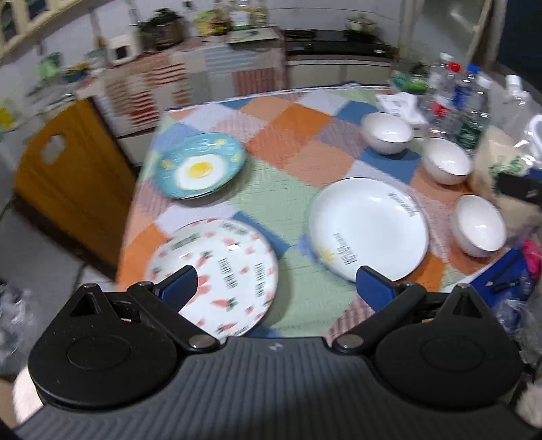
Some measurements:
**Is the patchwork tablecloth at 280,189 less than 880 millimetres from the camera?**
Yes.

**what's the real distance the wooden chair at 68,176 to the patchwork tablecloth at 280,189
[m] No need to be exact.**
0.52 metres.

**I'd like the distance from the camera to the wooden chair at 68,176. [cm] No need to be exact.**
47 centimetres.

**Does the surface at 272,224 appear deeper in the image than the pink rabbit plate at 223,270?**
Yes.

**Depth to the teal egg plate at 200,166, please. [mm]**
517 millimetres.

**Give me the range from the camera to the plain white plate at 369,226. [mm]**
395 millimetres.

